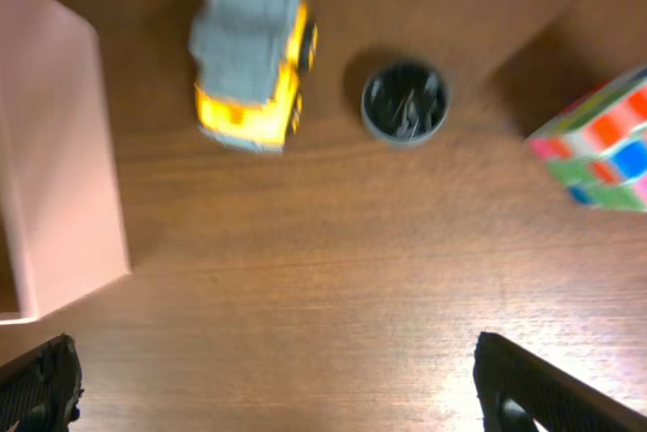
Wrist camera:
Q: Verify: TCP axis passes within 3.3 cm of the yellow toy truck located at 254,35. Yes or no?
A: no
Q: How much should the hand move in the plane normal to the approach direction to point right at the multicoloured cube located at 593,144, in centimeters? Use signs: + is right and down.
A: [16.5, -2.3]
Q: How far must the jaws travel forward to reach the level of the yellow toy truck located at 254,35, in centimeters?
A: 14.7
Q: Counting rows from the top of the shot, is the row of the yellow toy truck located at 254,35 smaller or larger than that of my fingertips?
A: smaller
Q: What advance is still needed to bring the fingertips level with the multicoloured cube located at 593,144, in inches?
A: 4.8
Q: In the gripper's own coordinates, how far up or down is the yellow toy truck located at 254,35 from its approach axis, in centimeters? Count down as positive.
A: -7.2
